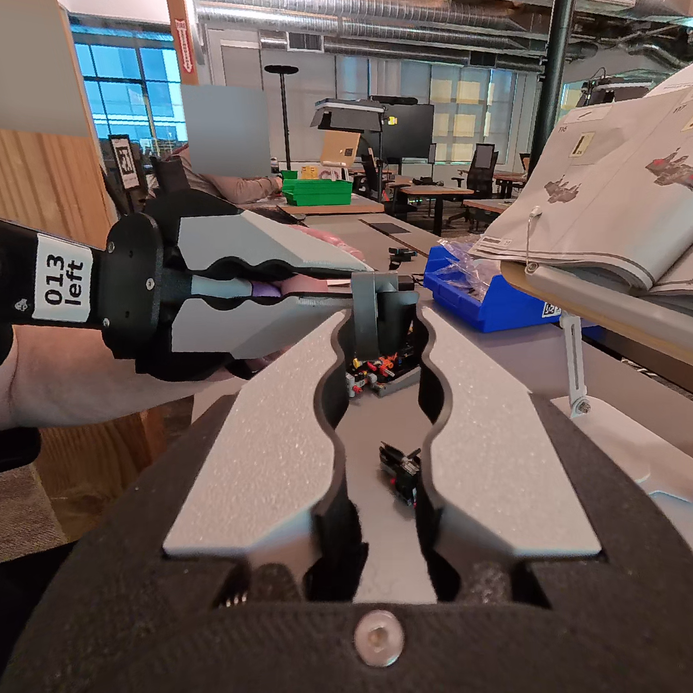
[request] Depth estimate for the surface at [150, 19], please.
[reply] 528.0 cm.
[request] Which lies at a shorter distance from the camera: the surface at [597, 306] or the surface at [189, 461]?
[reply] The surface at [189, 461].
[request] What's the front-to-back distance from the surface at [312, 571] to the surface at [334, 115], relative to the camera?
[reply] 154.2 cm.
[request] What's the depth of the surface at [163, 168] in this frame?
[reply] 106.9 cm.
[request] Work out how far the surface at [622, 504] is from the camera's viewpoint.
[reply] 6.6 cm.
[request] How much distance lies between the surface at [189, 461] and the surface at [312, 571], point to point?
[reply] 24.6 cm.
